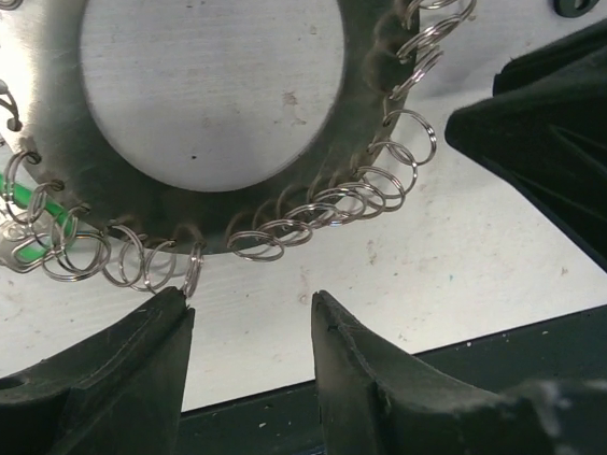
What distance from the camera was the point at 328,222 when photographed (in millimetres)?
196

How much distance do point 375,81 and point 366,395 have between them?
0.432 ft

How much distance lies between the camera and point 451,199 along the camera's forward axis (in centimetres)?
21.6

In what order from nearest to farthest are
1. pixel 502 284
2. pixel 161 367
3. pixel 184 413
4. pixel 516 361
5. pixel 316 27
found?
pixel 161 367 < pixel 316 27 < pixel 184 413 < pixel 502 284 < pixel 516 361

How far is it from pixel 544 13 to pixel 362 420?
177 mm

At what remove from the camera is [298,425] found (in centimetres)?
26.6

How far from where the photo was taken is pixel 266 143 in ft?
0.558

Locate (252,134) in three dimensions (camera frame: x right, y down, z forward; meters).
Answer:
(-0.018, -0.033, 0.166)

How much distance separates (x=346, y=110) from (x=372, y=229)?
58mm

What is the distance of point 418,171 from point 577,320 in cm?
18.2

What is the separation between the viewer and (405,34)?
0.167m

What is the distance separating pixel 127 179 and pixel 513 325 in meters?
0.239

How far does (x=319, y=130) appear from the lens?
6.89 inches

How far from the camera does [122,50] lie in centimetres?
13.8

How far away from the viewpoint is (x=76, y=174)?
0.150 m

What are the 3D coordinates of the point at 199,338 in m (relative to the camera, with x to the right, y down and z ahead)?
(-0.047, 0.050, 0.207)

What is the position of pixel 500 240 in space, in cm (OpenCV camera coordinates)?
(9.8, 0.7, 24.2)

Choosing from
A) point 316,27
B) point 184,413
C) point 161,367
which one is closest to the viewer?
point 161,367

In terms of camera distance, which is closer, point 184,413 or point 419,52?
point 419,52

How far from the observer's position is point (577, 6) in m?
0.186

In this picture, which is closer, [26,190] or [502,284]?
[26,190]

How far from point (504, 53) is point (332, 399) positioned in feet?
0.500

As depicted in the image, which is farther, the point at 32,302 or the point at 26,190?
the point at 32,302
